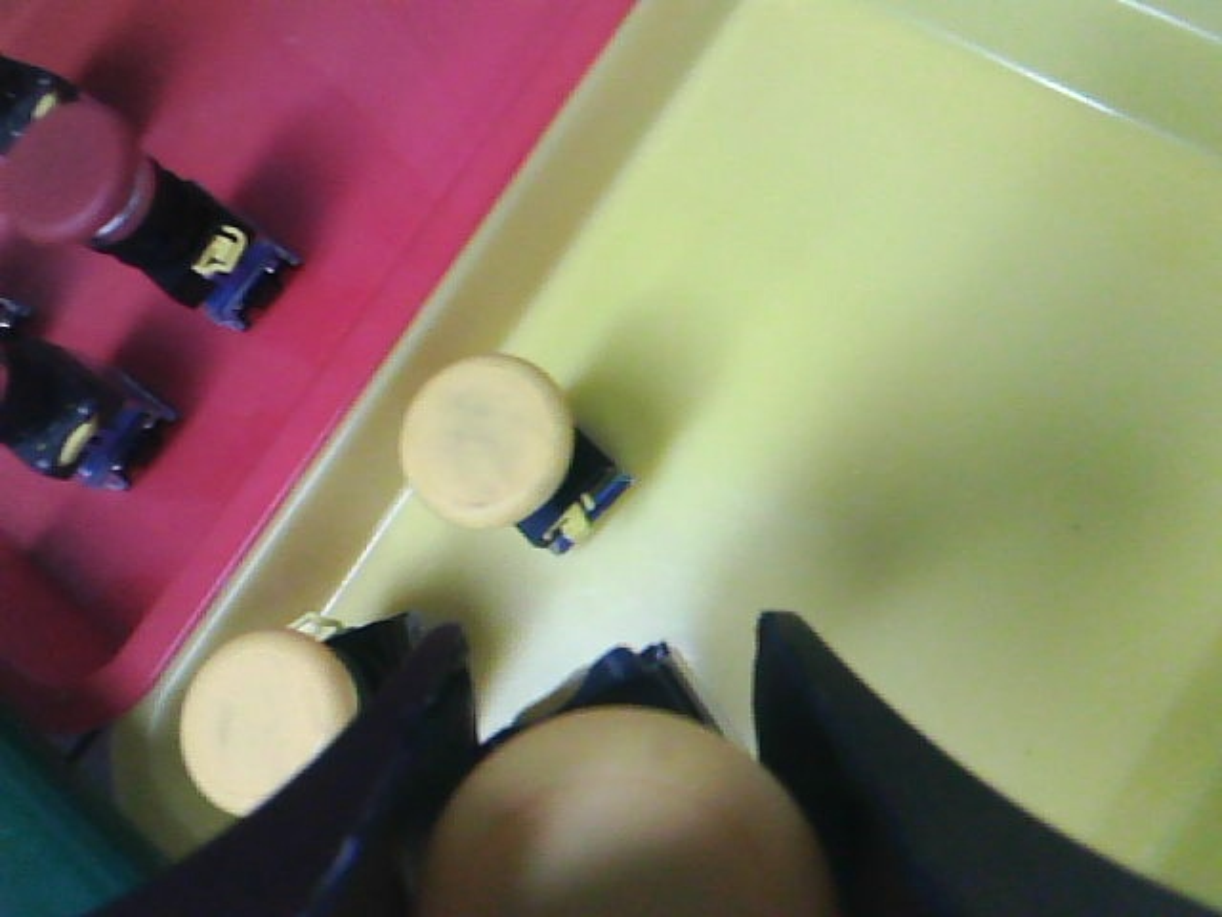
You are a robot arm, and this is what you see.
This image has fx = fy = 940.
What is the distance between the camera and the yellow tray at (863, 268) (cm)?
The yellow tray at (863, 268) sits about 27 cm away.
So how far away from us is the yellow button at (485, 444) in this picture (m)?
Roughly 0.20 m from the viewpoint.
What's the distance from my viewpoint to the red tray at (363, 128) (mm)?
I'd say 308 mm.
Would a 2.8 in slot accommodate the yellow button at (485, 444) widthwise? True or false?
true
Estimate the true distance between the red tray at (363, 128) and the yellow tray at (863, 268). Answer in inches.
roughly 7 in
